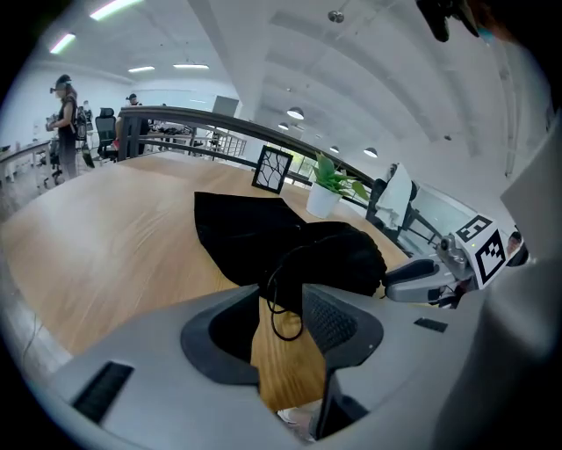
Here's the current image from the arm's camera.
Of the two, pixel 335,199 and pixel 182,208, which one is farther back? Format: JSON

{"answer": "pixel 335,199"}

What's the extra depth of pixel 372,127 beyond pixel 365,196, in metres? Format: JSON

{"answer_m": 3.351}

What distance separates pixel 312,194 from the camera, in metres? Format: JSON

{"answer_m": 0.410}

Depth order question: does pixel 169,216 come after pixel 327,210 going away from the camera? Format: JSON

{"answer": false}

